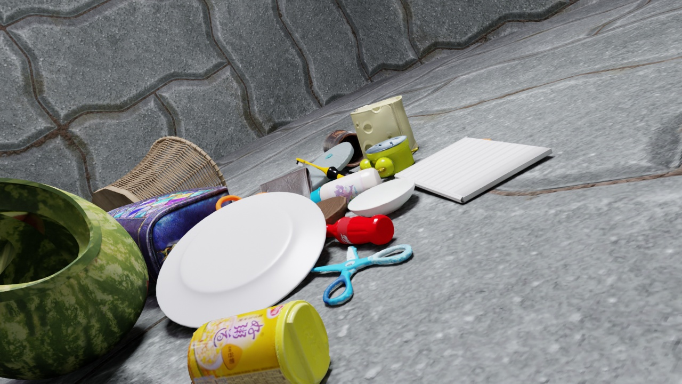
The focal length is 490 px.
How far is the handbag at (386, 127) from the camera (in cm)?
99.1
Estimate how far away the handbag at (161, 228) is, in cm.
81.6
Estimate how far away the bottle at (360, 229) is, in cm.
63.3
